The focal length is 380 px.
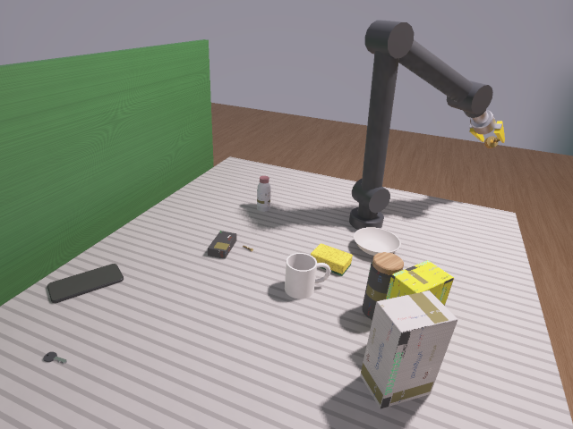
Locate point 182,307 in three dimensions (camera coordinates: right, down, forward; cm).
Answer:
(-22.4, 19.9, 81.9)

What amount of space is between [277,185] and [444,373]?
84.2cm

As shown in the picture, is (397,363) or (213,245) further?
(213,245)

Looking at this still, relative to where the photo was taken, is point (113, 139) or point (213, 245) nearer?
point (213, 245)

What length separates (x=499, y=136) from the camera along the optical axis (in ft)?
3.930

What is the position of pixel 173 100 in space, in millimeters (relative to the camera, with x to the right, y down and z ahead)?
(-389, -392, 1309)

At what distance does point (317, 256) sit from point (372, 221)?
251mm

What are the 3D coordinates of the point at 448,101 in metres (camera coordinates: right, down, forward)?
(0.447, -0.312, 1.072)

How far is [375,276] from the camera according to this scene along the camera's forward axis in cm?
76.6

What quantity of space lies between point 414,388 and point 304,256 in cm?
35.1

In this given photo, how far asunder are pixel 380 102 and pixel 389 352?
617 millimetres

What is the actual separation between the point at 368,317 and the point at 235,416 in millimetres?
343

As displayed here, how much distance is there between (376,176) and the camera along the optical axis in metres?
1.064

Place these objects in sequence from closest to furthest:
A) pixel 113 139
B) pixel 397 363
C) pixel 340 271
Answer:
pixel 397 363 < pixel 340 271 < pixel 113 139

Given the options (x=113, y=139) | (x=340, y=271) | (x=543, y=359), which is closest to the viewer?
(x=543, y=359)

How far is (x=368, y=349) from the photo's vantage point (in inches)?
25.74

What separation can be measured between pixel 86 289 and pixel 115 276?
6.7 centimetres

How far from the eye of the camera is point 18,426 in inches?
22.62

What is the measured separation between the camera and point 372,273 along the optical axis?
77.4cm

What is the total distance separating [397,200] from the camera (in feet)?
4.348

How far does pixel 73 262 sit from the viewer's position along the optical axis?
36.63 inches

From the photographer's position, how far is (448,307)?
0.867 m
